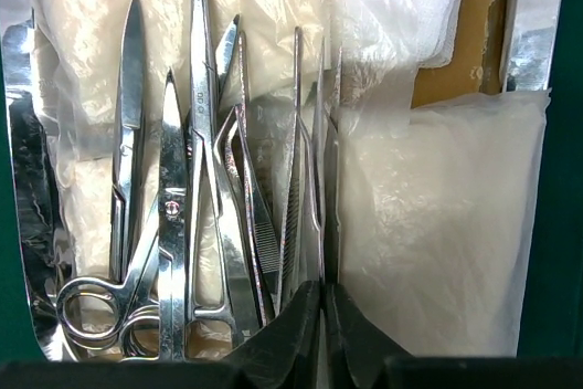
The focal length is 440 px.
Give the distance from the end effector fingertips to the white gauze sheet at pixel <437, 201>. The white gauze sheet at pixel <437, 201> lies roughly 50 mm from the fingertips.
